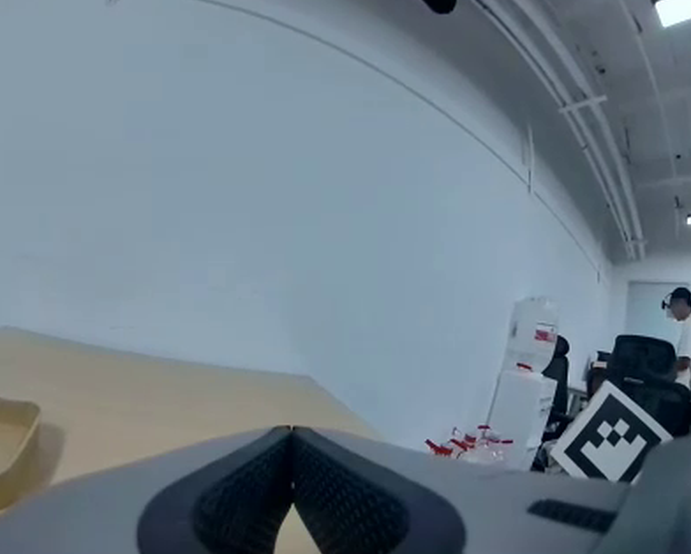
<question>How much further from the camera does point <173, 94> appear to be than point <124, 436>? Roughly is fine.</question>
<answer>By about 17 in.</answer>
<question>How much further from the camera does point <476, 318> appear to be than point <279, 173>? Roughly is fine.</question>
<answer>By about 22 in.</answer>
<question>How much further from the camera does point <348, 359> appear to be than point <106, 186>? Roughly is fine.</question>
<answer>By about 17 in.</answer>
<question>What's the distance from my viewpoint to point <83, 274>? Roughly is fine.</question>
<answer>About 22 in.</answer>
